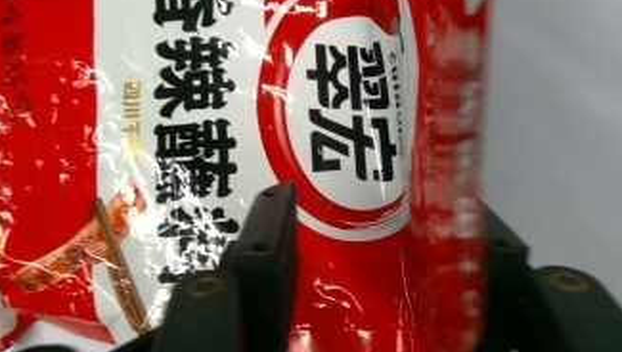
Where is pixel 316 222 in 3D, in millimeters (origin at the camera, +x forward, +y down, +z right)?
(125, 14, 2)

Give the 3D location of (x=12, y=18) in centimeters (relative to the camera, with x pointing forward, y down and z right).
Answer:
(15.0, -5.5, -10.5)

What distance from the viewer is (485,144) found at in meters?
0.117

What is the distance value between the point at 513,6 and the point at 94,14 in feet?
0.443

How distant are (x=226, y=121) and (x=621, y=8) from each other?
11.9 centimetres

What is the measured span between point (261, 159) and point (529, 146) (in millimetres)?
79

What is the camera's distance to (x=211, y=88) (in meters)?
0.139

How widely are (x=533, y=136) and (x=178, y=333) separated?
103 millimetres

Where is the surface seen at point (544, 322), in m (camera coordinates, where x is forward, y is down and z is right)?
(0.059, 0.022, 0.034)

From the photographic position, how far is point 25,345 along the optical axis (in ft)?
0.506

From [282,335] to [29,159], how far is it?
0.376ft

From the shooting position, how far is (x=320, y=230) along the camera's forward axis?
0.124 meters

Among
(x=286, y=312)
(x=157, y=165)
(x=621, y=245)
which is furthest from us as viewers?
(x=157, y=165)

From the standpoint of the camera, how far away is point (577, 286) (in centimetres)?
6.4

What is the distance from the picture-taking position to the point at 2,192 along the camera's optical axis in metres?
0.140

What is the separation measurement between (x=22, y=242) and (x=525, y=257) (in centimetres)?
14.6

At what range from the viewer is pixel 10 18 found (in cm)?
15.1

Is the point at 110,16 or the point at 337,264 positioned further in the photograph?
the point at 110,16

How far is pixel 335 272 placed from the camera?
12.1 cm

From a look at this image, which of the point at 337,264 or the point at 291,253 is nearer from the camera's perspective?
the point at 291,253

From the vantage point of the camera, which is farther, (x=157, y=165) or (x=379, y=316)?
(x=157, y=165)

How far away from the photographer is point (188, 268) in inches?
5.20

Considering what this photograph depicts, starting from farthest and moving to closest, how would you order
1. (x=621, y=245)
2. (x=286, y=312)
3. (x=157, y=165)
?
(x=157, y=165), (x=621, y=245), (x=286, y=312)
